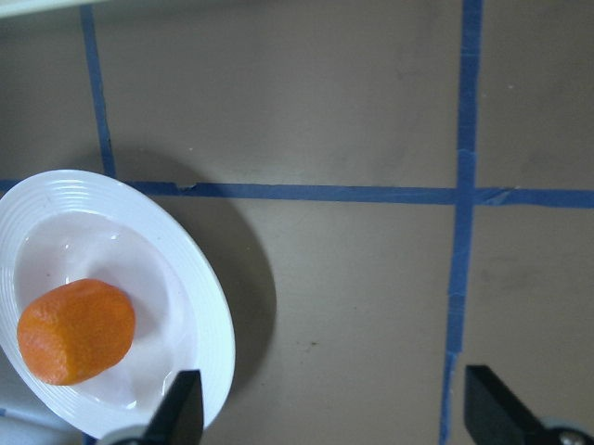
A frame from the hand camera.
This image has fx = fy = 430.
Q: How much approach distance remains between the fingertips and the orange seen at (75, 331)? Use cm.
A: 12.4
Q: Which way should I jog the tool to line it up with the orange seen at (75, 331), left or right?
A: left
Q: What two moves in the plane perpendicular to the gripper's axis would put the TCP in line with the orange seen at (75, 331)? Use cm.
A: left: 16.1 / down: 2.5
